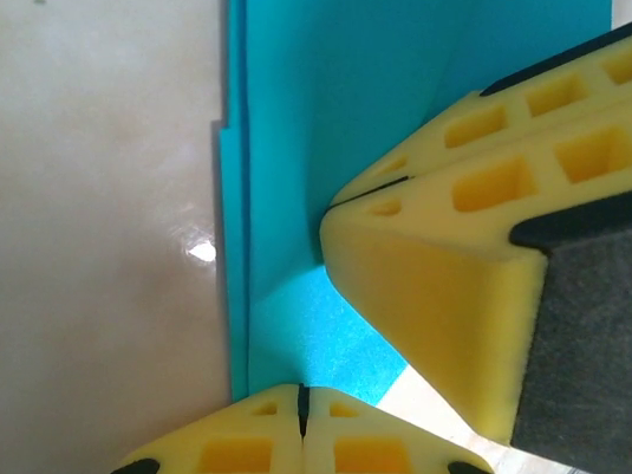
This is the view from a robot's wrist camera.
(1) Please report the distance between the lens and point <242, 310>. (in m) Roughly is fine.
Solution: 0.08
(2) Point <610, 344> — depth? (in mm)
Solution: 51
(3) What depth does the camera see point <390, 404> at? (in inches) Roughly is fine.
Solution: 5
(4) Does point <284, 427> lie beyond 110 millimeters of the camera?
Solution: no
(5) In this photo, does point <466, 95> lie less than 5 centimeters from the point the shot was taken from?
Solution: no
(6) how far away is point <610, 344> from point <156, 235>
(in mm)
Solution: 57
